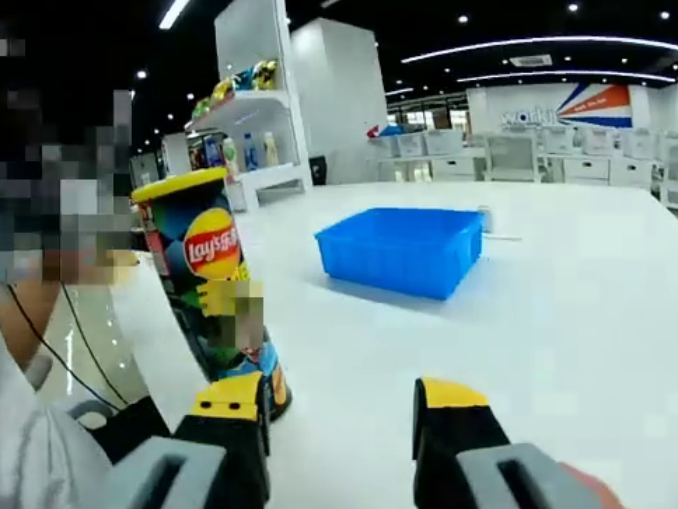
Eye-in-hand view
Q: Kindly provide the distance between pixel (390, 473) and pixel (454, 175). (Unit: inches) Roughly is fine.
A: About 102 inches.
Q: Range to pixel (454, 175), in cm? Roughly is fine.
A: About 240 centimeters.
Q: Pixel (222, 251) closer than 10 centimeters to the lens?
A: No.
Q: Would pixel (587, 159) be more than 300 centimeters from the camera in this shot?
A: No.
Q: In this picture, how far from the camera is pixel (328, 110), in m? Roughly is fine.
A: About 2.79 meters.
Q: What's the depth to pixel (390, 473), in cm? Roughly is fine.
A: About 16 centimeters.
